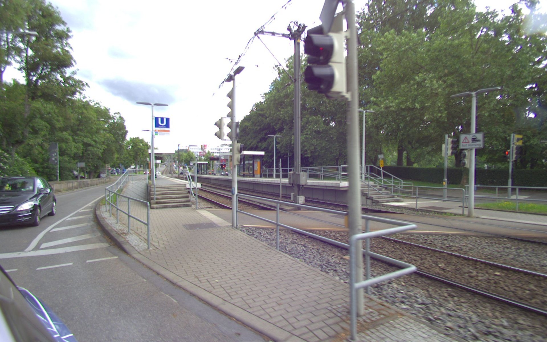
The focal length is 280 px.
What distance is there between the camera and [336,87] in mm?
2863

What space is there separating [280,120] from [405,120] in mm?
28295

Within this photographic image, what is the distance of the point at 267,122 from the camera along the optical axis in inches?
2020

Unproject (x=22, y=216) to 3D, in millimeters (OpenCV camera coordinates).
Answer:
(-7885, 1448, 9103)

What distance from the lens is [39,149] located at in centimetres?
3351

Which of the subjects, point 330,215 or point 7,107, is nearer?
point 330,215

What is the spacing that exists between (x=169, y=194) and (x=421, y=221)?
10.3m

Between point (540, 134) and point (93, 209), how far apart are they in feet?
89.1

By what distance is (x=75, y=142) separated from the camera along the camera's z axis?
44496 mm

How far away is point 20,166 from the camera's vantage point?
907 inches

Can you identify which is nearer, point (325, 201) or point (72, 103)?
point (325, 201)

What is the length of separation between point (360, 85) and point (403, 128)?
19024mm

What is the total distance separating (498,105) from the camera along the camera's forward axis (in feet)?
58.2

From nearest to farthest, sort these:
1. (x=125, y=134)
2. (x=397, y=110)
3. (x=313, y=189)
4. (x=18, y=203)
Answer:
(x=18, y=203)
(x=313, y=189)
(x=397, y=110)
(x=125, y=134)

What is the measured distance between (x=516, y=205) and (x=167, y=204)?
1369 centimetres

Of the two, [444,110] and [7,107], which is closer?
[444,110]

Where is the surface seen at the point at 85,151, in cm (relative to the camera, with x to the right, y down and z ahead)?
(-2960, -294, 4582)

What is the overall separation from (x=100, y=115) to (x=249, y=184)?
39.6 metres

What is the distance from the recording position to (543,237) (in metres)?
6.26

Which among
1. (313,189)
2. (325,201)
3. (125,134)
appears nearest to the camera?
(325,201)

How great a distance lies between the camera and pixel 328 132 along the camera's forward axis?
4063cm

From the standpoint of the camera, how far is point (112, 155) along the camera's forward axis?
54.7 m

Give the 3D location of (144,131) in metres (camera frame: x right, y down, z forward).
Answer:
(-9.93, -3.00, 22.65)
